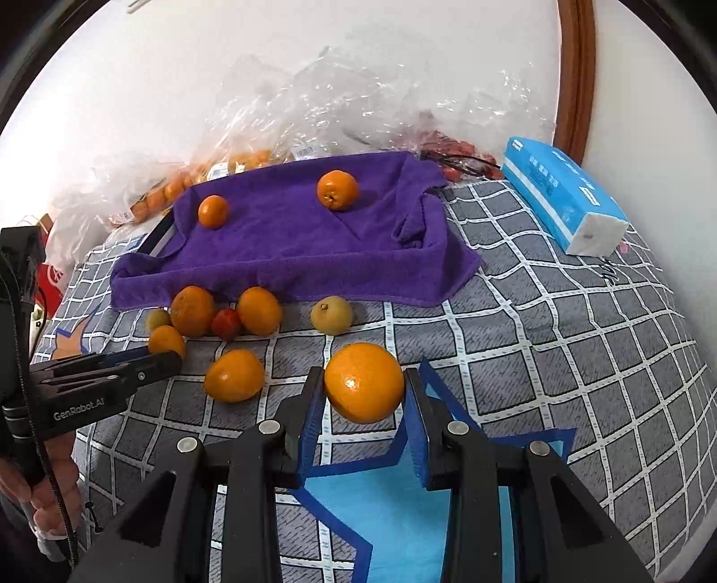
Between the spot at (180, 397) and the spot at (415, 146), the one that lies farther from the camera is the spot at (415, 146).
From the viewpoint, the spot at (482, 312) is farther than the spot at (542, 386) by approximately 4.3 cm.
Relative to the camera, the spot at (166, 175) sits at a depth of 36.5 cm.
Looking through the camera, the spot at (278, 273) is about 19.2 cm away.
